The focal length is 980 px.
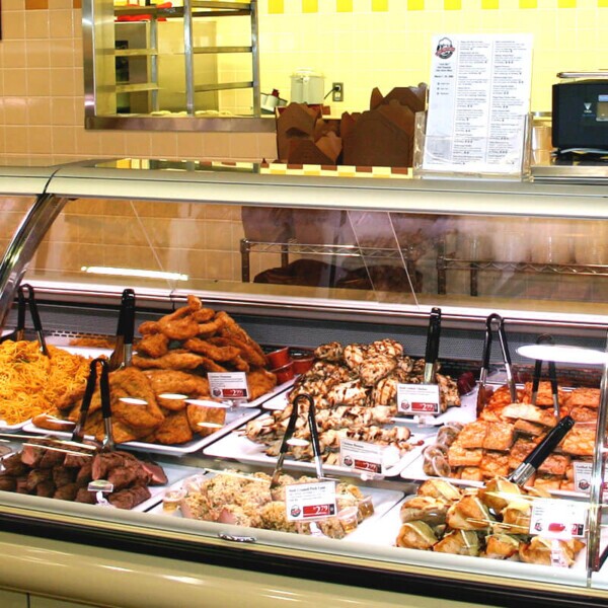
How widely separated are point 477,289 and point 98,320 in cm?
116

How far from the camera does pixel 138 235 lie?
2.84 m

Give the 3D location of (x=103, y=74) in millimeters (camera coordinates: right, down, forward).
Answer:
(-1254, -1438, 6121)

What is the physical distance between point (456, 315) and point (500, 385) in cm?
25

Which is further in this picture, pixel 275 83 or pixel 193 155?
pixel 275 83

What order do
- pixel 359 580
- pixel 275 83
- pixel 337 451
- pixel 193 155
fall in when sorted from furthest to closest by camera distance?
pixel 275 83
pixel 193 155
pixel 337 451
pixel 359 580

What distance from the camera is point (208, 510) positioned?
2199mm

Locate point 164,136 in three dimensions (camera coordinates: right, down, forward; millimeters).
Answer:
(-849, -1022, 5953)

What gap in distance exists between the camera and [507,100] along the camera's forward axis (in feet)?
7.45

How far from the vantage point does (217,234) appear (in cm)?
276

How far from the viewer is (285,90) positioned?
7234mm

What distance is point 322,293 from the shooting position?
2.88 m

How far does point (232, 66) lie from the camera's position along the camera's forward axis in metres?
7.59

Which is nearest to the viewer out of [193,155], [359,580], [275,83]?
[359,580]

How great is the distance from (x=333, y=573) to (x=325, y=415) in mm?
566

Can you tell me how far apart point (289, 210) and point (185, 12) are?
12.3ft

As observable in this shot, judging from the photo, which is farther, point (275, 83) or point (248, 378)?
point (275, 83)

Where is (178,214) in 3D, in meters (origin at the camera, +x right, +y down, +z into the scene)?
(-0.35, -0.25, 2.76)

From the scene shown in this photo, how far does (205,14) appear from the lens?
652 centimetres

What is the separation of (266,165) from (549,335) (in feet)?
2.98

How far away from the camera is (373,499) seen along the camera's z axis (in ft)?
7.30

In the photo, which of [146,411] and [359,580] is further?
[146,411]

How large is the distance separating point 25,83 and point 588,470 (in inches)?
199
